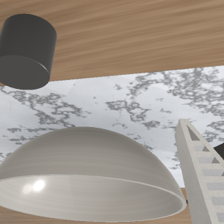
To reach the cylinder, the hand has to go left.
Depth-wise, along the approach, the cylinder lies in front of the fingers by 26 mm.
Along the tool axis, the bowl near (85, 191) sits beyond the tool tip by 76 mm.
